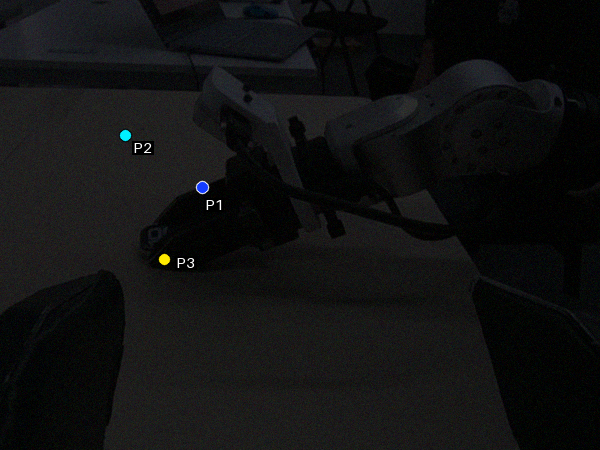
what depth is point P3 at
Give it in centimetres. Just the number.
35.6
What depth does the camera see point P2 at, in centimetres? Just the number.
56.8
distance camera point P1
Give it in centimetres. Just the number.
36.3
